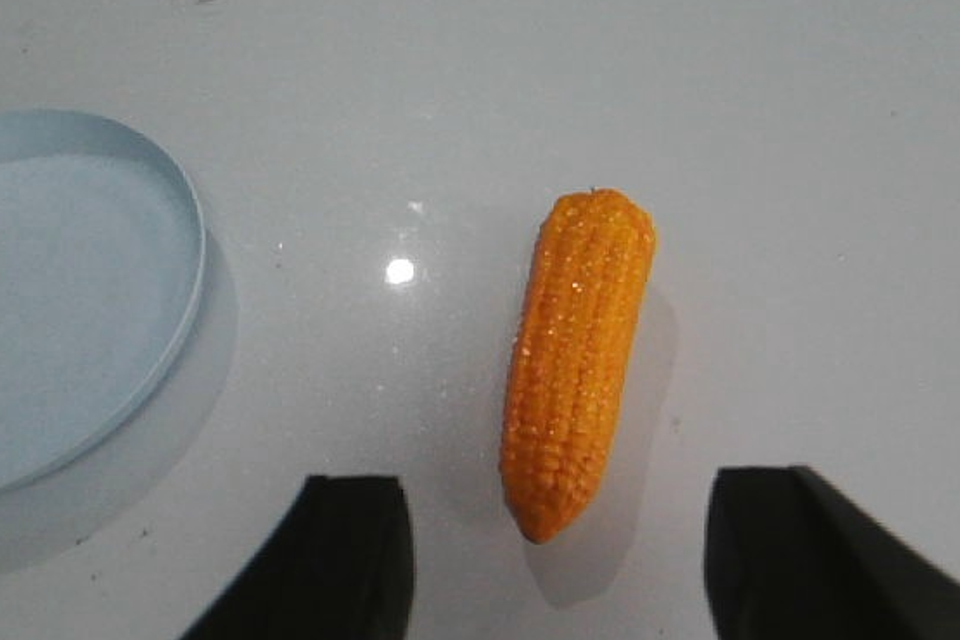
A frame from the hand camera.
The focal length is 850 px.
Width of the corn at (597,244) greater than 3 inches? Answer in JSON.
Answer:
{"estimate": false}
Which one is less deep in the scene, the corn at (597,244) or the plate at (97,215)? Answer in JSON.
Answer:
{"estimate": "corn"}
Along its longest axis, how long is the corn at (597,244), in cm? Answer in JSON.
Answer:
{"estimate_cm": 13.3}
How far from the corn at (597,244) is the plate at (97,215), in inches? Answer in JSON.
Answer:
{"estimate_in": 9.0}
